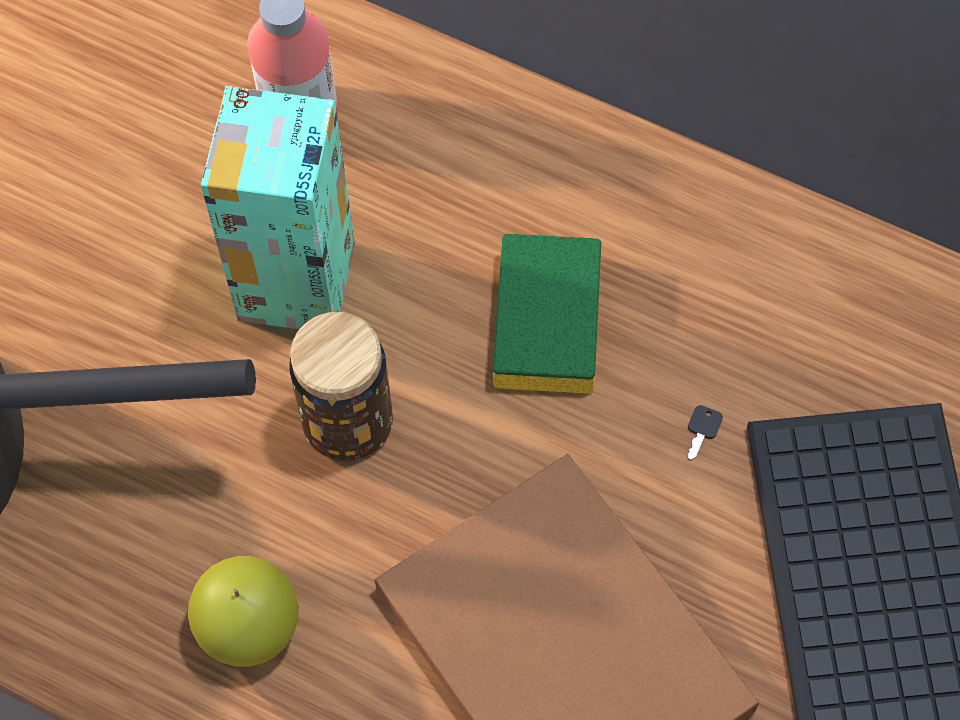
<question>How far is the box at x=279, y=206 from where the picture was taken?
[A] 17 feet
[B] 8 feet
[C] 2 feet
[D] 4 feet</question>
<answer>[D] 4 feet</answer>
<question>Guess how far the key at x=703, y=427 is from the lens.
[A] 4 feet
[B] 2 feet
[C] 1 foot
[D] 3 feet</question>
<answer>[A] 4 feet</answer>
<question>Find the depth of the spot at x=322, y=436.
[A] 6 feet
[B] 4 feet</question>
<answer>[B] 4 feet</answer>
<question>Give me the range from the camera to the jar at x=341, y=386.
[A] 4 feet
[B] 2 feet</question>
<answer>[A] 4 feet</answer>
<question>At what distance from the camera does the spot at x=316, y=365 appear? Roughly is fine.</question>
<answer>4 feet</answer>
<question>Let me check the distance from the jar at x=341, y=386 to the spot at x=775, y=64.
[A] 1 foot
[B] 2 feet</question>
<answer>[B] 2 feet</answer>
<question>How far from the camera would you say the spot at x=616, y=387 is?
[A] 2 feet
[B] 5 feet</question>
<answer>[B] 5 feet</answer>
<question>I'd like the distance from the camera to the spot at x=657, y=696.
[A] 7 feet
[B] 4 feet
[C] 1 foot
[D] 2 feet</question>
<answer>[B] 4 feet</answer>
